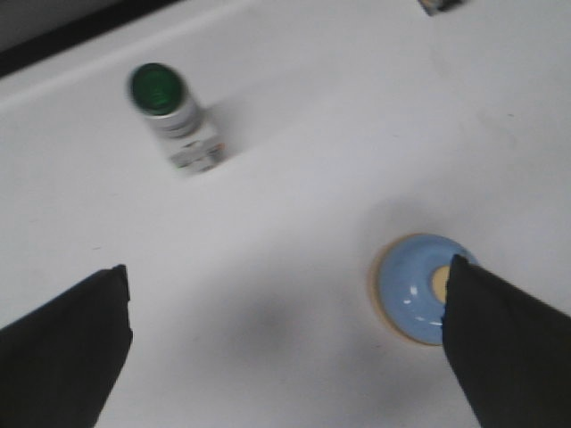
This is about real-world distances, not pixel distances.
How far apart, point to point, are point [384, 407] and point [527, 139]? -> about 18.9 cm
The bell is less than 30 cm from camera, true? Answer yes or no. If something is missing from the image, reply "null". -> yes
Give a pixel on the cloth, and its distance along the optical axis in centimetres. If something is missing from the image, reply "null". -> null
